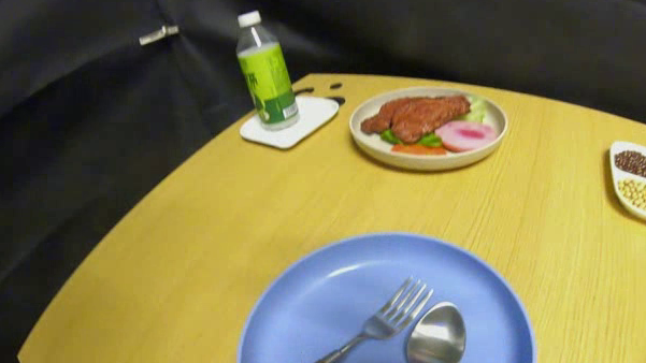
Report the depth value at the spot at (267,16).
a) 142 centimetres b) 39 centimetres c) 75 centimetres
c) 75 centimetres
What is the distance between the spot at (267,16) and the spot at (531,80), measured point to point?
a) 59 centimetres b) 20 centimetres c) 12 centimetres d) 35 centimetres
a) 59 centimetres
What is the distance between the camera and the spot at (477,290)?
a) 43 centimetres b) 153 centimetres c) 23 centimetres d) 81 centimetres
c) 23 centimetres
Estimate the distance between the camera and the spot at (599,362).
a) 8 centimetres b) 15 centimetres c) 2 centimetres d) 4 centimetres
b) 15 centimetres
